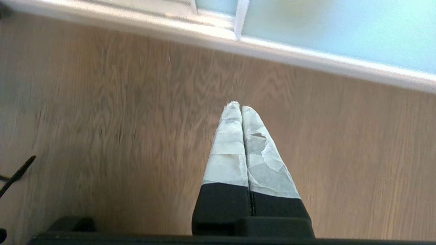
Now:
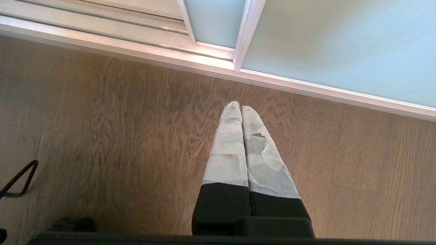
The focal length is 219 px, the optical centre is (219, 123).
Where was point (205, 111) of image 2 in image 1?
[206, 83]
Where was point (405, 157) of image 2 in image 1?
[406, 129]
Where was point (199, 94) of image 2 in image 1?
[200, 66]
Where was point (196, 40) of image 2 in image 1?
[197, 7]
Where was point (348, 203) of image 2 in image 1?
[349, 175]
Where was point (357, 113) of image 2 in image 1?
[357, 85]
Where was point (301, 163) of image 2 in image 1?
[302, 135]
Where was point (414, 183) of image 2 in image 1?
[414, 155]
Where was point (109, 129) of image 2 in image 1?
[110, 102]
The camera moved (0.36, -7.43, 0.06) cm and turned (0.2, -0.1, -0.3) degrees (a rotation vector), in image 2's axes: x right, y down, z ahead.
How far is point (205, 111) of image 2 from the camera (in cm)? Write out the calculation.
Same point in image 1: (206, 83)
Lens distortion: small
With the camera's turn undone = (206, 83) rotated by (-0.2, 0.1, 0.3) degrees = (207, 84)
Shift in y = 84 − 111 = -27 px
Pixels from centre = 84 − 123 = -39 px
Depth = (focal length × move down − pixels from centre × move ahead) ÷ shift = (219 × (-7.43) − (-39) × 0.06) ÷ (-27) = (-1627.17 − (-2.34)) ÷ (-27) = -1624.83 ÷ (-27) = 60.2 cm
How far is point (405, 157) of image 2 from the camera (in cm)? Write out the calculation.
Same point in image 1: (406, 129)
Lens distortion: small
With the camera's turn undone = (406, 129) rotated by (-0.2, 0.1, 0.3) degrees = (407, 131)
Shift in y = 131 − 157 = -26 px
Pixels from centre = 131 − 123 = 8 px
Depth = (focal length × move down − pixels from centre × move ahead) ÷ shift = (219 × (-7.43) − 8 × 0.06) ÷ (-26) = (-1627.17 − 0.48) ÷ (-26) = -1627.65 ÷ (-26) = 62.6 cm
